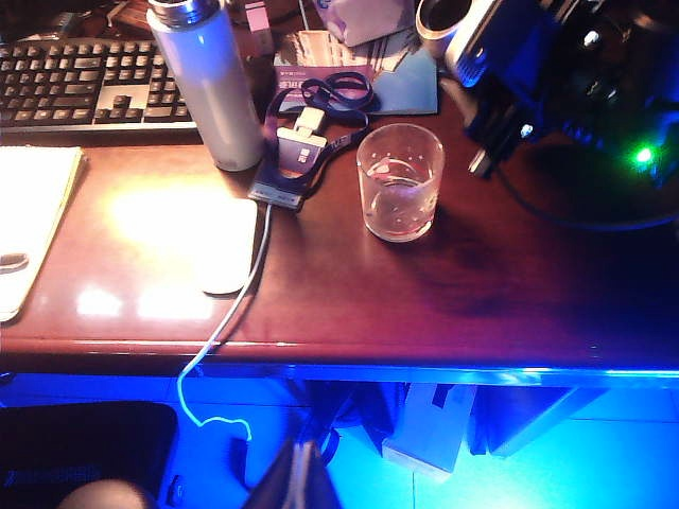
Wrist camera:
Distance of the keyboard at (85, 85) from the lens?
600mm

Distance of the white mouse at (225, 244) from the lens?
497mm

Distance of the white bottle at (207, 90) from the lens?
460mm

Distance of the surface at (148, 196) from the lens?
544mm

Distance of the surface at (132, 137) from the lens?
585mm

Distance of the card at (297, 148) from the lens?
557mm

